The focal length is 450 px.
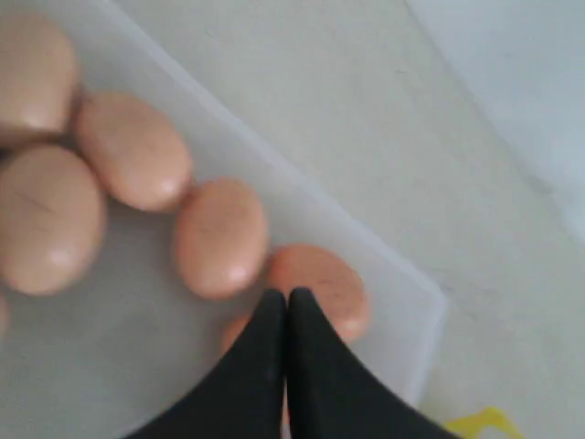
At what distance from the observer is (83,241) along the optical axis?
0.176 metres

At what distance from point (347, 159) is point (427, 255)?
86 mm

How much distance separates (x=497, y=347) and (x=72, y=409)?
0.265 m

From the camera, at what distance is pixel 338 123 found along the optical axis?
30.1 cm

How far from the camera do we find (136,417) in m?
0.207

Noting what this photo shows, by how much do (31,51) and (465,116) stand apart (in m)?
0.311

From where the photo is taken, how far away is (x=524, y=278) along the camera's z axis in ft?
1.137

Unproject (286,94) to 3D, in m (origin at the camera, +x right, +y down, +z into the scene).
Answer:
(-0.003, -0.067, 0.284)

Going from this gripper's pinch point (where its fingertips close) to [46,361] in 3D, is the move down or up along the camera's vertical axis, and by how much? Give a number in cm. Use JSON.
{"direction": "down", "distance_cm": 3.7}

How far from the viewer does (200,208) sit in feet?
0.647

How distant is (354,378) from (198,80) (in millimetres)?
212

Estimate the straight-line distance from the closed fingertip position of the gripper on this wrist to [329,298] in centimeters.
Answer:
9.9

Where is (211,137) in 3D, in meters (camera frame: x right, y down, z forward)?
(-0.044, -0.035, 0.251)

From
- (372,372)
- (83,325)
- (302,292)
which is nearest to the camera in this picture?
(302,292)

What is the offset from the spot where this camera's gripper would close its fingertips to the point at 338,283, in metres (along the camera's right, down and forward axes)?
(0.024, 0.008, 0.099)

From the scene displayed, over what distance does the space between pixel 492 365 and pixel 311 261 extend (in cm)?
17.5

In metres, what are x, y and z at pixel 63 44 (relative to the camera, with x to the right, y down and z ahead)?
(-0.090, -0.062, 0.180)

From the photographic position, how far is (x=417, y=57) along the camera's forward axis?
0.357 metres

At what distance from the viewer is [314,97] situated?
295 mm

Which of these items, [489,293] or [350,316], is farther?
[489,293]

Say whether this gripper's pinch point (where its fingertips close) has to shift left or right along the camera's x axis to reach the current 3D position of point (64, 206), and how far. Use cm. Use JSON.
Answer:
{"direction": "left", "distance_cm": 8.5}

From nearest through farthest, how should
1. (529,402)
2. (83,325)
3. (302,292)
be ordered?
(302,292) → (83,325) → (529,402)

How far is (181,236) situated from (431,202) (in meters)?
0.196

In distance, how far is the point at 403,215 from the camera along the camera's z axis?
1.013ft

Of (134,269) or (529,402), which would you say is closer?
(134,269)

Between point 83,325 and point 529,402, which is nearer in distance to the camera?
point 83,325

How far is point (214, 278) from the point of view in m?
0.197
